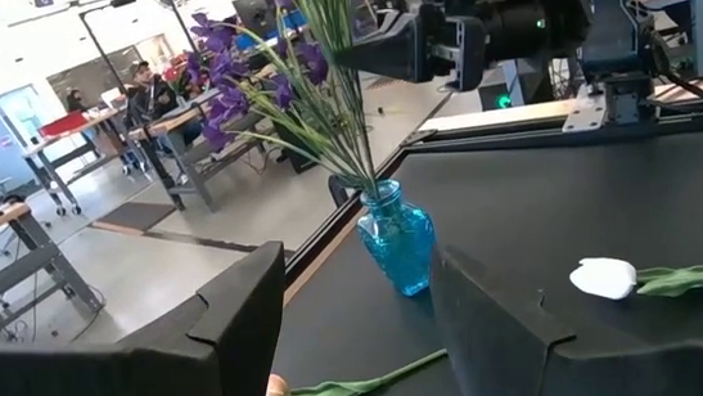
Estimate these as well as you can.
Suppose the blue vase is slid to the right in the camera's view while the gripper stays still. Relative to the gripper, is the blue vase moving away from it or toward it?
(1) toward it (2) away from it
(2) away from it
To line up the gripper with the blue vase, which way, left or right, should the blue vase be moved in the camera's view?
(1) left (2) right
(1) left
